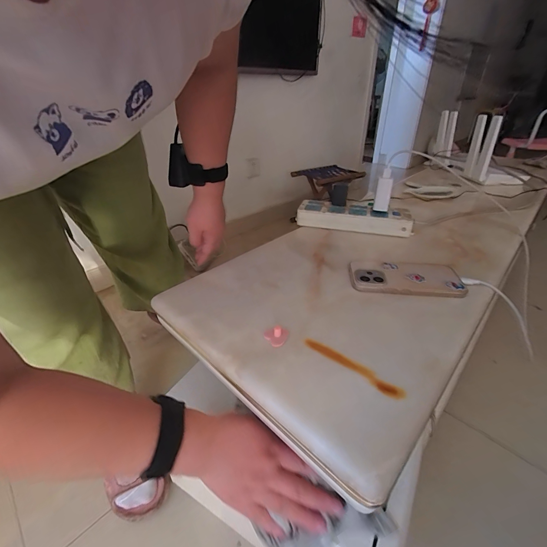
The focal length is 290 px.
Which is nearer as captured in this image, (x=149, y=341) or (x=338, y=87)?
(x=149, y=341)

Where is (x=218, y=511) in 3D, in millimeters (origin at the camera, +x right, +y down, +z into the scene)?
(-88, 381, 466)

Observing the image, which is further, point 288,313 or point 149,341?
point 149,341

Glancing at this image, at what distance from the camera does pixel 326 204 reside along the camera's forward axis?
64.6cm

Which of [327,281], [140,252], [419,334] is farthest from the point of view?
[140,252]

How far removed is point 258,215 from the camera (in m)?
1.94

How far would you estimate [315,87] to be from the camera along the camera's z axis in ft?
5.83

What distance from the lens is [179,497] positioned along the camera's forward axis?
0.57 meters

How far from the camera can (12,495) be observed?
59.8 cm

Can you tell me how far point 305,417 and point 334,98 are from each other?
2085mm

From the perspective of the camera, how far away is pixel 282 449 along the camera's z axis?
324 mm

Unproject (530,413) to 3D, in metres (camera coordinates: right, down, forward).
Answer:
(0.685, 0.372, 0.777)

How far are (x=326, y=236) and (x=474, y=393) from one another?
714 mm

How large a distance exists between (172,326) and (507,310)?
33.71 inches

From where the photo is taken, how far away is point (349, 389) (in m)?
0.28

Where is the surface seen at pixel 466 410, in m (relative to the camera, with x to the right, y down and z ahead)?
(0.587, 0.414, 0.885)

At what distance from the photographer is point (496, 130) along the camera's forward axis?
0.79 meters

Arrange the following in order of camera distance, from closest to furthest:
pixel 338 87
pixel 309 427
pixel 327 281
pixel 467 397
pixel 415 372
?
1. pixel 309 427
2. pixel 415 372
3. pixel 327 281
4. pixel 467 397
5. pixel 338 87

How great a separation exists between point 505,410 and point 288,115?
69.65 inches

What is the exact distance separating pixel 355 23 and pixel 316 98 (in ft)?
1.35

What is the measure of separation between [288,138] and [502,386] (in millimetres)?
1669

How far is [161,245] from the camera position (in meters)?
0.69

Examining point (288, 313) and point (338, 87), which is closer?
point (288, 313)
